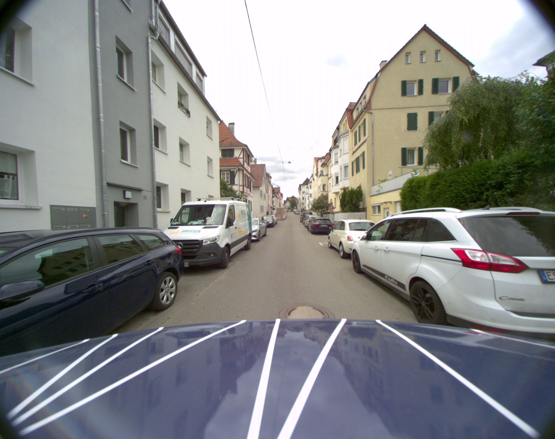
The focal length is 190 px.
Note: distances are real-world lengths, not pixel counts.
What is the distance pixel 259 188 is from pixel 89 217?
108 feet

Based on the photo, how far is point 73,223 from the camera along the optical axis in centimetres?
510

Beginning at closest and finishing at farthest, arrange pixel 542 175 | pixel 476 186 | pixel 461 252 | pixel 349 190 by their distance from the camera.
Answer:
1. pixel 461 252
2. pixel 542 175
3. pixel 476 186
4. pixel 349 190

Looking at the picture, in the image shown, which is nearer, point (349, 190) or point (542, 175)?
point (542, 175)

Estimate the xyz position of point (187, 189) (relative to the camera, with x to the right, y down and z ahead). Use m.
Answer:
(-5.08, -1.79, 10.80)

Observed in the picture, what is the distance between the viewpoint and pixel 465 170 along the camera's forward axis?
756cm

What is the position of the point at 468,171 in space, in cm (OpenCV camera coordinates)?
(713, -188, 731)

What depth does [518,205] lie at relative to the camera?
5.86m

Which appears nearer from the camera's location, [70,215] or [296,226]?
[70,215]

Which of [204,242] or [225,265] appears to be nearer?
[204,242]

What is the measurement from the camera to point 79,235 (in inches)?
205

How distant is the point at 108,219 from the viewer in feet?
20.0

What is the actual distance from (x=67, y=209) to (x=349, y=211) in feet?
71.3

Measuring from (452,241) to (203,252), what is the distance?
16.9ft

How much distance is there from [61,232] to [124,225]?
2.40m

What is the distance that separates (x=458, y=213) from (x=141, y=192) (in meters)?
12.5

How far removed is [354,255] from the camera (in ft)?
18.8

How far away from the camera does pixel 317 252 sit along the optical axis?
903 cm

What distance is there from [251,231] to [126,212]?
5.14 m

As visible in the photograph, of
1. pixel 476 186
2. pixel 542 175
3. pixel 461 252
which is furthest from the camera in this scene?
pixel 476 186

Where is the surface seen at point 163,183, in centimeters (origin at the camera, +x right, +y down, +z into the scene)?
(-517, -172, 872)

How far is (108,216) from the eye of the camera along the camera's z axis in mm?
6088

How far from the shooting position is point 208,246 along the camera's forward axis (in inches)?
219
